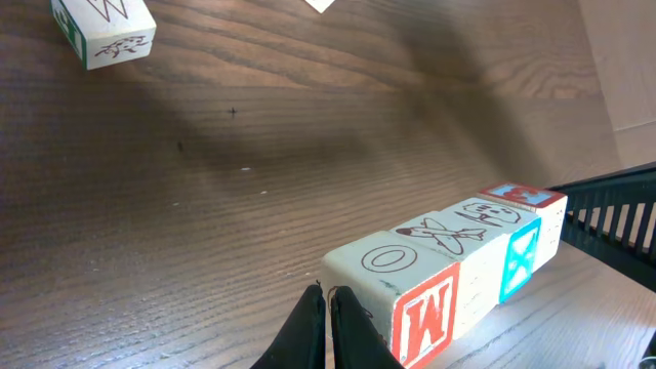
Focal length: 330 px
Out of the spot at (568, 313) and the spot at (629, 152), which one is the farther away? Answer in a sentence.
=> Out of the spot at (568, 313) and the spot at (629, 152), the one further from the camera is the spot at (629, 152).
Out of the spot at (613, 72) and the spot at (484, 180), which one is the farther away? Answer in a sentence.
=> Out of the spot at (613, 72) and the spot at (484, 180), the one further from the camera is the spot at (613, 72).
Out of the spot at (210, 48) and the spot at (575, 80), which one is the farther away? Answer in a sentence.
=> Out of the spot at (210, 48) and the spot at (575, 80), the one further from the camera is the spot at (575, 80).
Estimate the distance from the camera to the spot at (294, 56). Roughly is fine. Answer in a sentence.
=> The estimated depth of the spot at (294, 56) from the camera is 9 inches.
So how far is the spot at (294, 56) from the spot at (484, 180)? Roughly is fine. Answer in a sentence.
=> The spot at (294, 56) and the spot at (484, 180) sit about 10 inches from each other.
how far is it the spot at (575, 80) to the spot at (629, 152)
Roughly is fine. Answer in a sentence.
=> The spot at (575, 80) and the spot at (629, 152) sit about 10 inches from each other.
